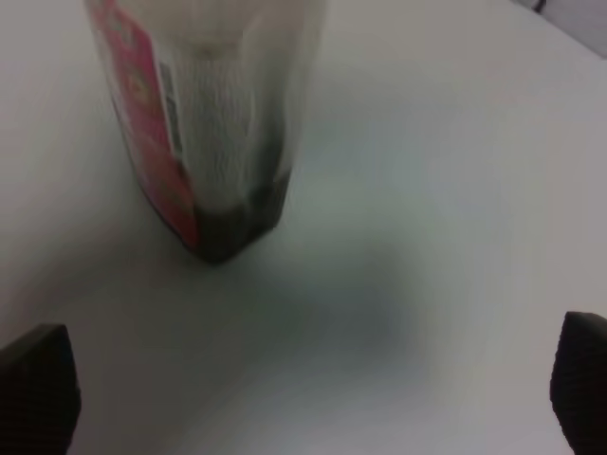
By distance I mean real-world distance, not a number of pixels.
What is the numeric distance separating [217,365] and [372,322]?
0.05 metres

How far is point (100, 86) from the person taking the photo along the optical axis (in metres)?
0.20

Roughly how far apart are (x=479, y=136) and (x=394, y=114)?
33mm

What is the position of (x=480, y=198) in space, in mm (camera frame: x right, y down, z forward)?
(61, -10, 204)

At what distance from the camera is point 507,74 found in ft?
0.76

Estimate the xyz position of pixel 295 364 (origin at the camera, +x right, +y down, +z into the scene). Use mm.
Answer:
(-3, 40, 170)

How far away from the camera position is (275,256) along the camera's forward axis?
7.29 inches

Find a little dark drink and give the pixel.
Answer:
(233, 219)

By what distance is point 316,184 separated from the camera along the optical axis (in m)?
0.20

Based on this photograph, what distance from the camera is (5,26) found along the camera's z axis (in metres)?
0.21

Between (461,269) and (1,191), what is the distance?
14.9 cm

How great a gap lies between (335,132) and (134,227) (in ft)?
0.25

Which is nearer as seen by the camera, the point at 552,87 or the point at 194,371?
the point at 194,371

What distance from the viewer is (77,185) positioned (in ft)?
0.61

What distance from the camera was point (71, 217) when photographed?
0.18 meters

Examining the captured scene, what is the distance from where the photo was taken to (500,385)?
0.575 feet
